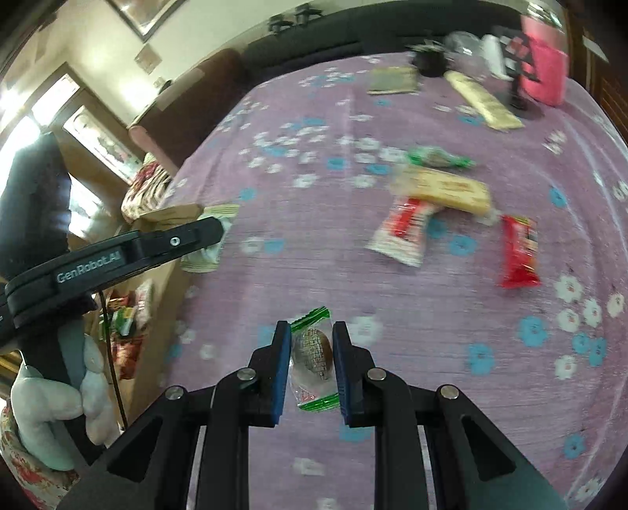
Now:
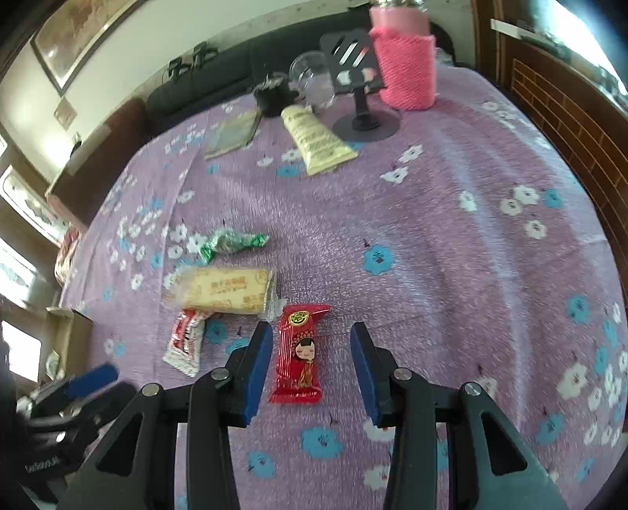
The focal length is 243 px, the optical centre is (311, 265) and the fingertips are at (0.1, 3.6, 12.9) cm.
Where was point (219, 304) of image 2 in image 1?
[451, 198]
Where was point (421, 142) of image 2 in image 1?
[562, 130]
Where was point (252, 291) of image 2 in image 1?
[479, 195]
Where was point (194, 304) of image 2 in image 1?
[425, 193]
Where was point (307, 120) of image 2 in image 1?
[476, 86]
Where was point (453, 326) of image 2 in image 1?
[598, 255]
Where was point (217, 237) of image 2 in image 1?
[429, 149]
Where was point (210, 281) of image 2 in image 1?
[436, 179]
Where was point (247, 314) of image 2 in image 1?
[472, 215]
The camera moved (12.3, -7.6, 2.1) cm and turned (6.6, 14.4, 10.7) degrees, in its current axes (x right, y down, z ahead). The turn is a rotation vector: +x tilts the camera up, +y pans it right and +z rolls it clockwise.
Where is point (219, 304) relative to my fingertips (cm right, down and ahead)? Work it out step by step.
Match in image 1: (451, 198)
Lens distortion: too large to triangulate
Estimated depth ≈ 16.5 cm
Right of the camera ≈ -6.7 cm
Down from the camera ≈ 2.8 cm
From the fingertips = (right, down, depth) − fingertips = (-6.7, 2.8, 16.5) − (0.1, 3.6, 12.9) = (-6.8, -0.8, 3.6) cm
Between the fingers? no
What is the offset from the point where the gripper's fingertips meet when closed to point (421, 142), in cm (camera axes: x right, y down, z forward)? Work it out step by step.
Match in image 1: (562, 130)
Lens distortion: too large to triangulate
Estimated depth ≈ 20.3 cm
Right of the camera ≈ 11.1 cm
Down from the camera ≈ -12.3 cm
From the fingertips = (right, down, depth) − fingertips = (11.1, -12.3, 20.3) − (0.1, 3.6, 12.9) = (11.0, -15.9, 7.4) cm
Between the fingers? no
